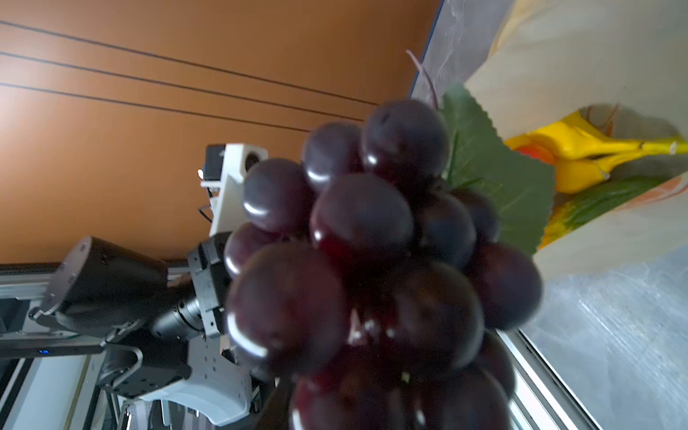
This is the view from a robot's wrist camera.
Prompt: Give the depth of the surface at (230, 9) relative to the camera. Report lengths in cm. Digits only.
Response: 44.3

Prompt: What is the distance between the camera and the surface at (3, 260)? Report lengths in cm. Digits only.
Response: 55.5

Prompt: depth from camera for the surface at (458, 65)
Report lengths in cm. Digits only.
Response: 42.3

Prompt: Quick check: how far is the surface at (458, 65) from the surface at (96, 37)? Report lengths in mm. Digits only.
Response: 495

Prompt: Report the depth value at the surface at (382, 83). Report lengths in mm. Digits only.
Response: 575

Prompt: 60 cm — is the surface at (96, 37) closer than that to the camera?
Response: yep

